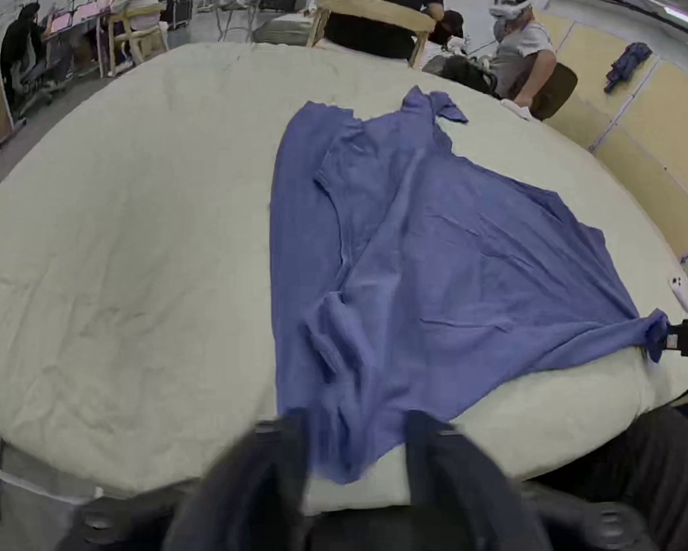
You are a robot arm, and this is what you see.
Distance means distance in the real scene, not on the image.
Between the point at [276, 100] and the point at [214, 452], the distance is 49.8 centimetres.
In camera coordinates, the point at [276, 100] has a depth of 42.5 centimetres.
Measured from the camera, the farther of the point at [246, 352] and the point at [242, 283] is the point at [242, 283].
The distance from the camera to the point at [506, 210] is 36.0 centimetres.
